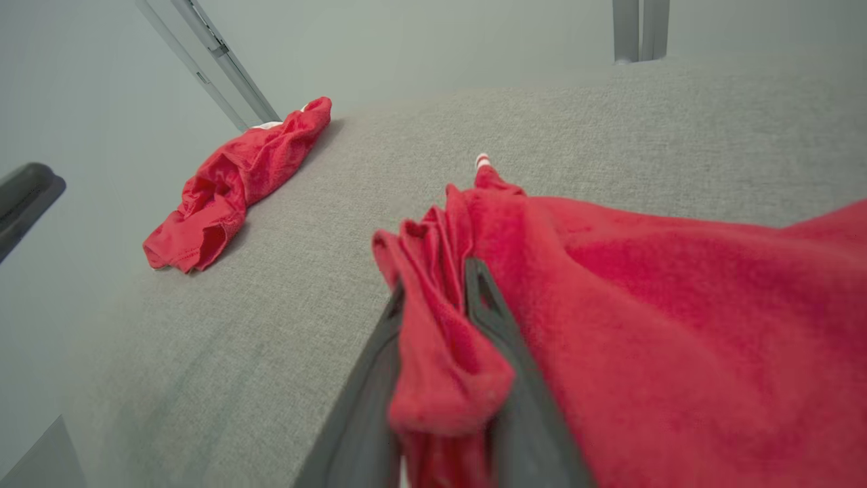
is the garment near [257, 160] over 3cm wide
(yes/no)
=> yes
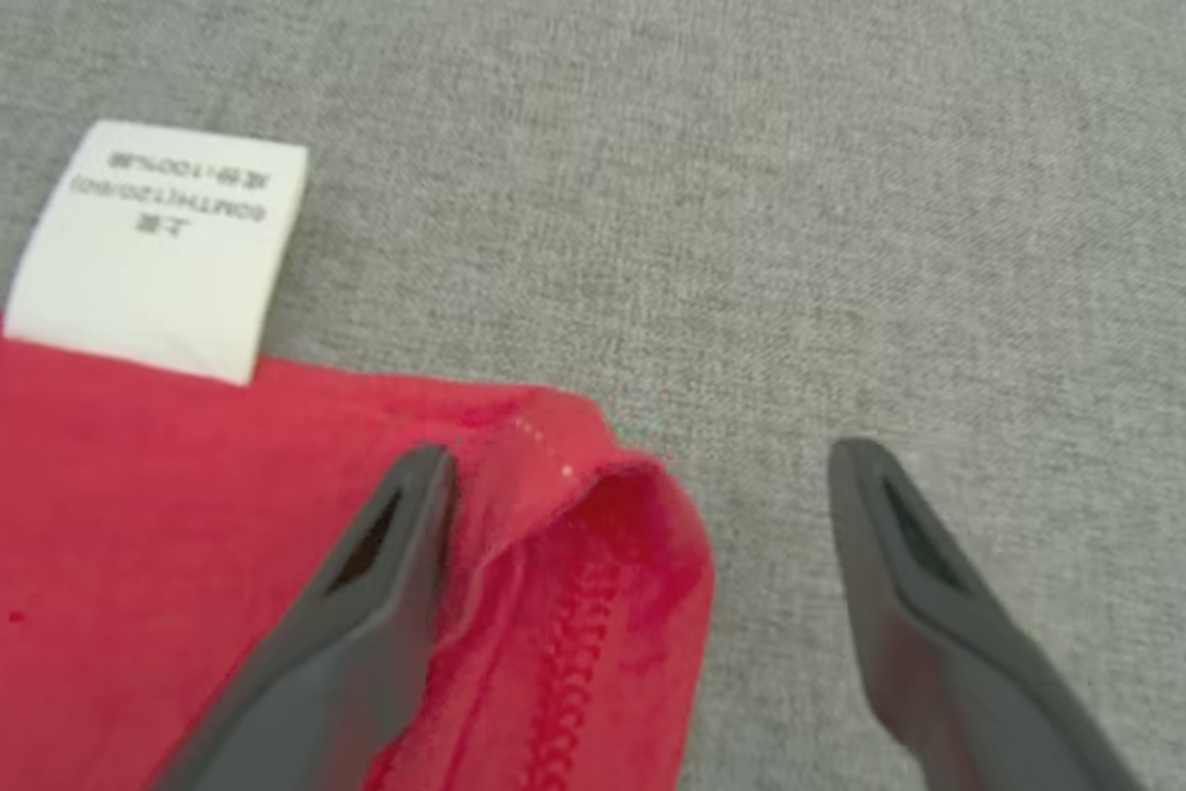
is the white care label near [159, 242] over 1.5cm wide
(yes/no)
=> yes
